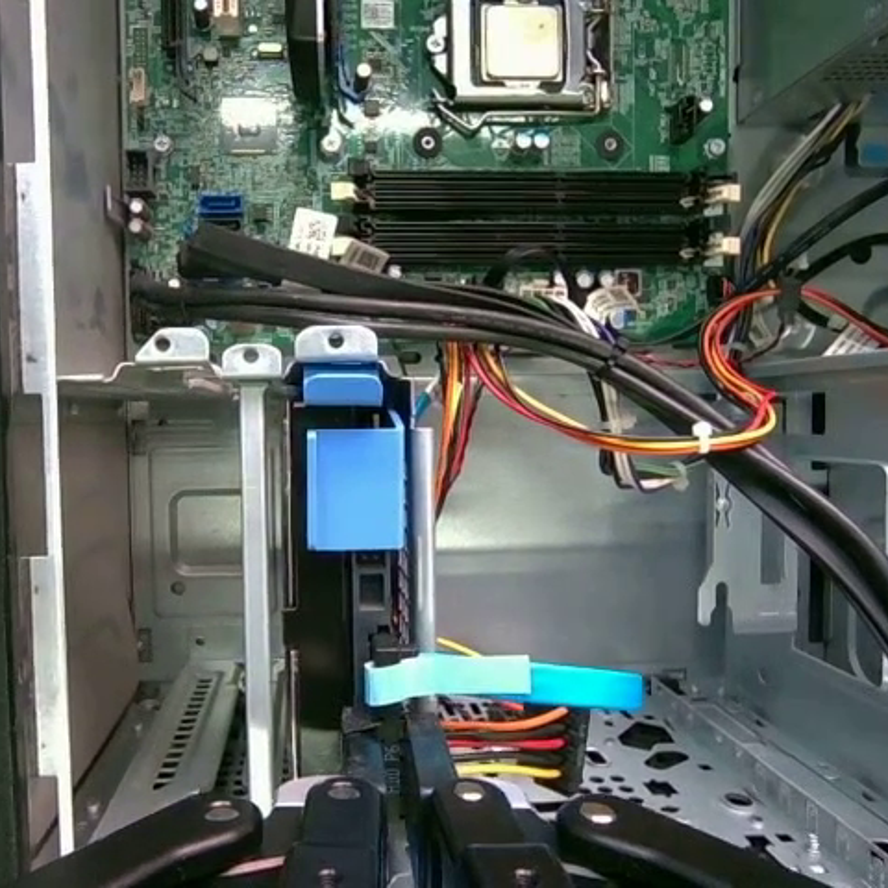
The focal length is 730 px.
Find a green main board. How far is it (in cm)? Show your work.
Pixel: (668, 41)
Edge pixels: (126, 137), (726, 137)
Apparent span = 726 - 126 = 600 px
Real span ≈ 24.3 cm
Distance = focal length * real span / apparent span = 730 * 24.3 / 600 = 29.6 cm
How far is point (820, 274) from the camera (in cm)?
31.3
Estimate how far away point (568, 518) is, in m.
0.319
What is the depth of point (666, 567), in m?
0.322
